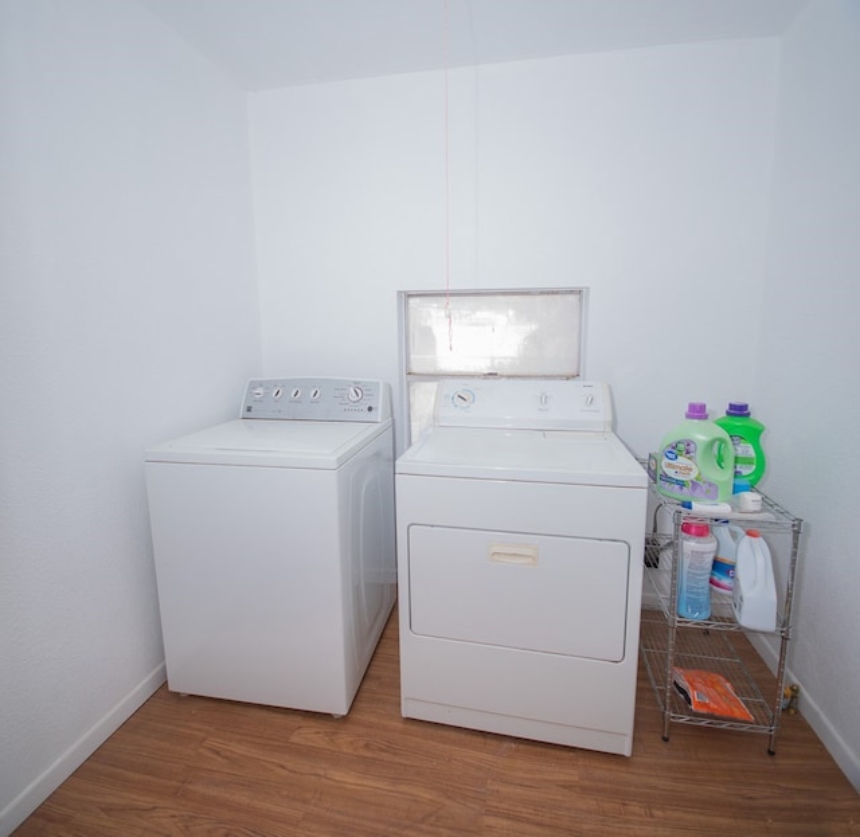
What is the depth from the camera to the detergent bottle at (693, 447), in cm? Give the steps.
Opposite edges: (694, 402), (695, 503)
Real size across the line of sight ≈ 32.5 cm
Size in the image = √((695 - 694)² + (503 - 402)²) = 101 px
Focal length ≈ 450 px
Distance = focal length · real size / size in the image = 450 · 32.5 / 101 = 144.8 cm
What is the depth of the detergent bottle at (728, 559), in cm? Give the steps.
Opposite edges: (728, 522), (717, 591)
Real size across the line of sight ≈ 23.3 cm
Size in the image = √((728 - 717)² + (591 - 522)²) = 70 px
Distance = focal length · real size / size in the image = 450 · 23.3 / 70 = 149.8 cm
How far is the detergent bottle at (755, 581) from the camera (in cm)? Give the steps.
Opposite edges: (755, 530), (754, 631)
Real size across the line of sight ≈ 30.4 cm
Size in the image = √((755 - 754)² + (631 - 530)²) = 101 px
Distance = focal length · real size / size in the image = 450 · 30.4 / 101 = 135.4 cm
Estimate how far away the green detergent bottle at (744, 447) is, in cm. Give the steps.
Opposite edges: (730, 402), (754, 489)
Real size across the line of sight ≈ 31.0 cm
Size in the image = √((754 - 730)² + (489 - 402)²) = 90 px
Distance = focal length · real size / size in the image = 450 · 31.0 / 90 = 155.0 cm
